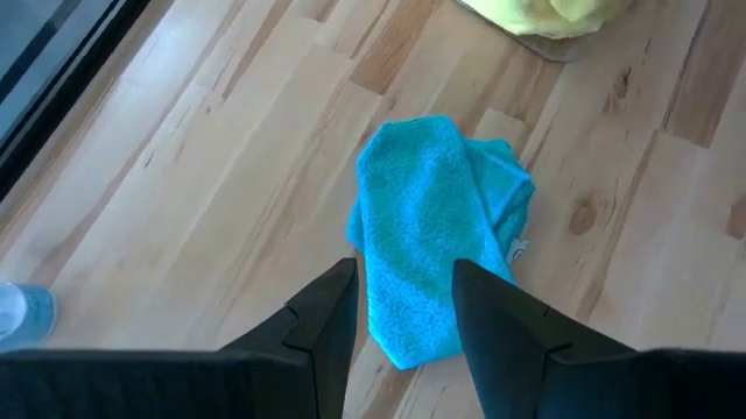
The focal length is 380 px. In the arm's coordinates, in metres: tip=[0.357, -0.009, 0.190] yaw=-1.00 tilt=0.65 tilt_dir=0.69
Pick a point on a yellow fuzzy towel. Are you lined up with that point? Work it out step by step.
Yellow fuzzy towel: at (555, 19)
Spot straight below the gripper: (411, 307)
Offset right in the picture: about 0.128 m
Offset up in the picture: about 0.234 m
Picture right, in the arm's axes = (cos(yaw), sin(yaw)) = (cos(-1.00), sin(-1.00)) = (0.540, -0.841)
Picture up, in the arm's axes = (-sin(yaw), cos(yaw)) = (0.841, 0.540)
Move = offset right * picture right + offset up * picture up = 0.128 * (0.540, -0.841) + 0.234 * (0.841, 0.540) = (0.266, 0.019) m
Target = tip + move = (0.357, -0.009) + (0.266, 0.019) = (0.623, 0.010) m
Distance to move = sqrt(0.266^2 + 0.019^2) = 0.267 m
Lined up (within 0.02 m)? 0.267 >= 0.02, so no
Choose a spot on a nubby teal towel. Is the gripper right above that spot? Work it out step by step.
Nubby teal towel: at (447, 187)
Spot straight below the gripper: (411, 307)
Offset right in the picture: about 0.030 m
Offset up in the picture: about 0.091 m
Picture right, in the arm's axes = (cos(yaw), sin(yaw)) = (cos(-1.00), sin(-1.00)) = (0.540, -0.841)
Picture up, in the arm's axes = (-sin(yaw), cos(yaw)) = (0.841, 0.540)
Move = offset right * picture right + offset up * picture up = 0.030 * (0.540, -0.841) + 0.091 * (0.841, 0.540) = (0.093, 0.024) m
Target = tip + move = (0.357, -0.009) + (0.093, 0.024) = (0.450, 0.015) m
Distance to move = sqrt(0.093^2 + 0.024^2) = 0.096 m
Lined up (within 0.02 m)? 0.096 >= 0.02, so no
